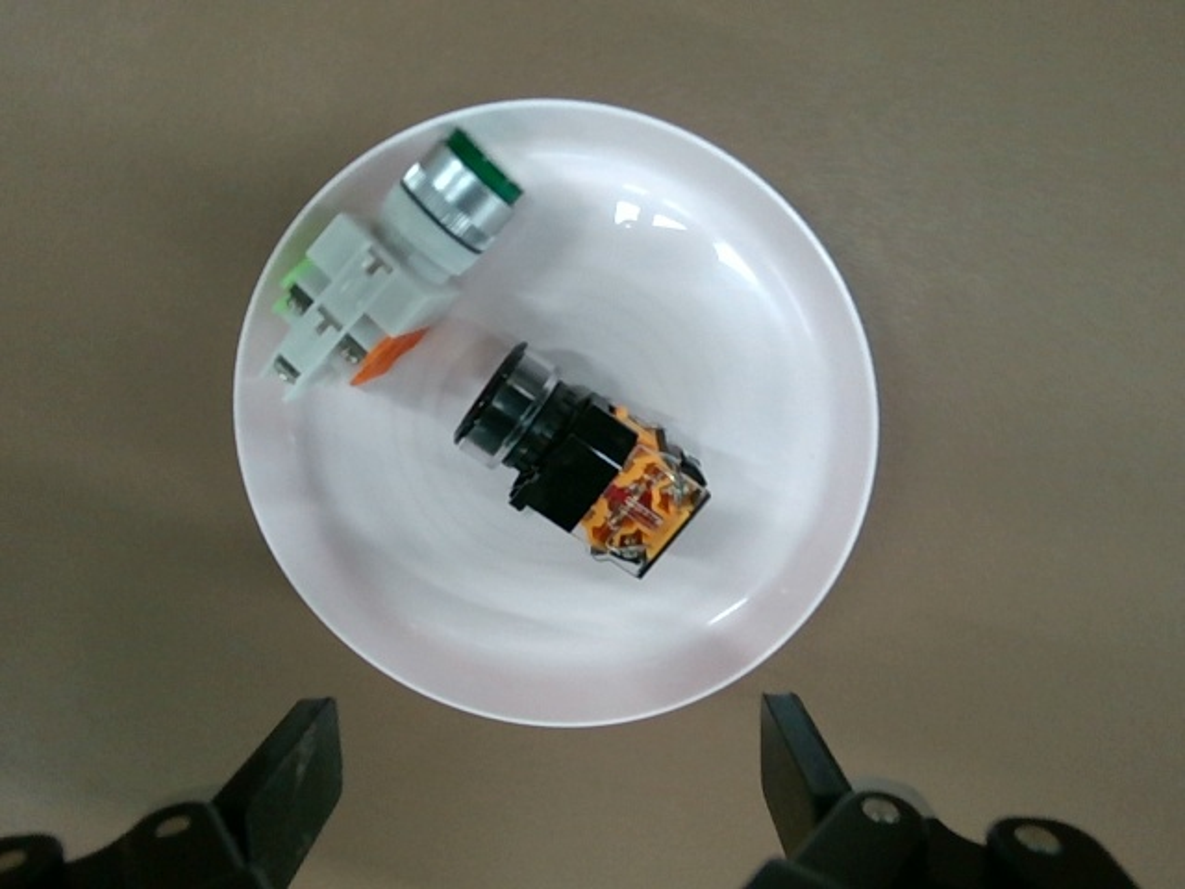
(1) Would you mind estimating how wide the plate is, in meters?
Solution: 0.185 m
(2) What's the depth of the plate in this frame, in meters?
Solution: 0.207 m
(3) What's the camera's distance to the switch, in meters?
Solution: 0.177 m
